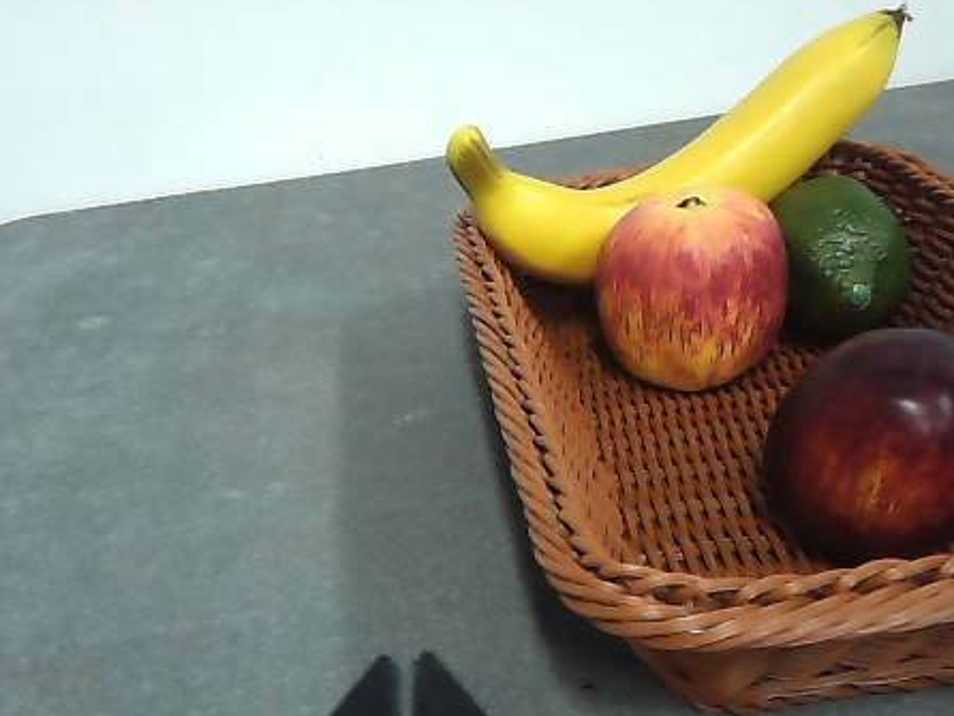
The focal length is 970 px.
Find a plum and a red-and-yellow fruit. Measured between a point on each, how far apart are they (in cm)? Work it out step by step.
Plum: at (888, 443), depth ≈ 25.7 cm
Red-and-yellow fruit: at (691, 287), depth ≈ 34.2 cm
Offset across the image ≈ 6.2 cm
Depth offset = 34.2 - 25.7 = 8.5 cm
Straight-line distance = sqrt(offset across the image^2 + depth offset^2) = sqrt(6.2^2 + 8.5^2) = 10.5 cm
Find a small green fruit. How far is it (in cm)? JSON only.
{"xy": [843, 251], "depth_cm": 36.3}
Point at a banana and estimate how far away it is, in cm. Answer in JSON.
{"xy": [713, 142], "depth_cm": 40.9}
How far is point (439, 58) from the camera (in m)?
0.671
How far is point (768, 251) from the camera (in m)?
0.347
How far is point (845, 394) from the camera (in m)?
0.266
